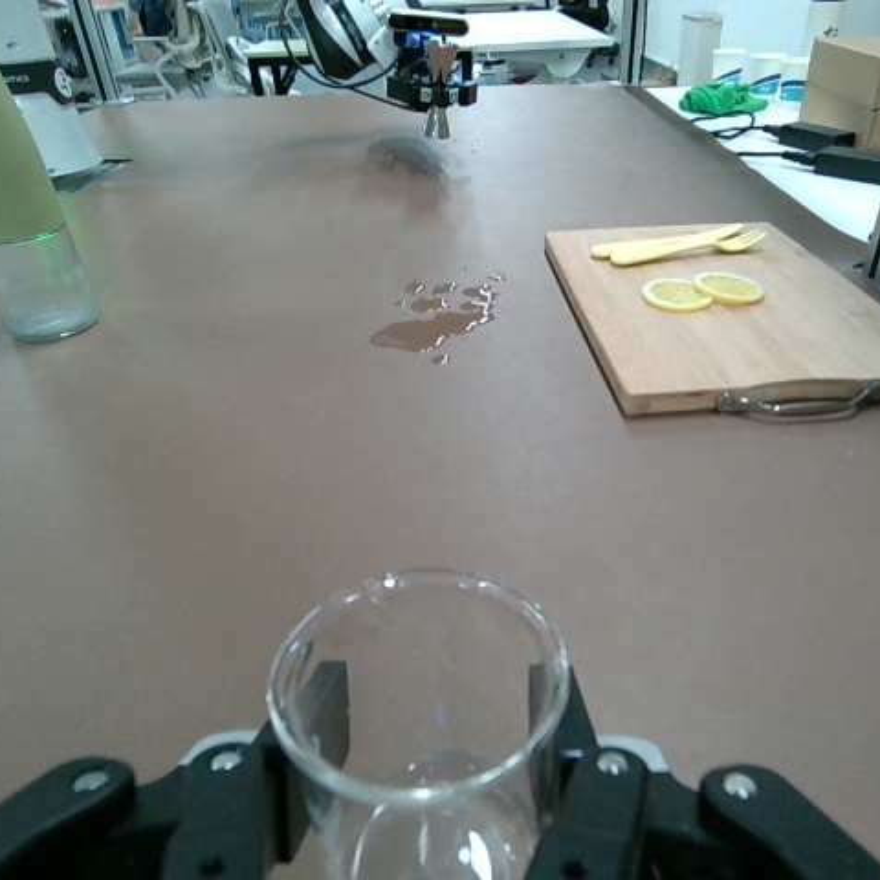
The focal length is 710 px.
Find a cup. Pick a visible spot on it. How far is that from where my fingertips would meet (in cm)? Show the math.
Where the fingertips would meet: at (443, 701), depth ≈ 16.4 cm
Cup: at (459, 802), depth ≈ 11.2 cm
Forward = object depth - fingertip depth = 11.2 - 16.4 = -5.2 cm
Right of the fingertips ≈ 0.6 cm
Down from the fingertips ≈ -0.3 cm
Total distance = √(forward² + right² + down²) = √((-5.2)² + 0.6² + (-0.3)²) = 5.2 cm
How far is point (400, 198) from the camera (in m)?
0.892
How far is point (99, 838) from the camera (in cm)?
10.0
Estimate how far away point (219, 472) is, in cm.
42.6
